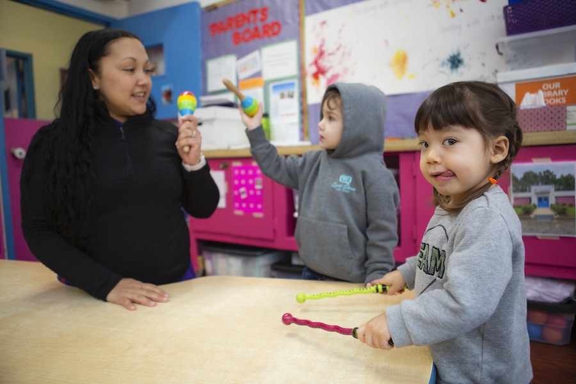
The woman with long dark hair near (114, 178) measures 454mm across.
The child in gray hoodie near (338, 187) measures 330mm across.
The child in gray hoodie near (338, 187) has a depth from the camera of 1229mm.
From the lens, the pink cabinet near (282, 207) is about 2006mm away.
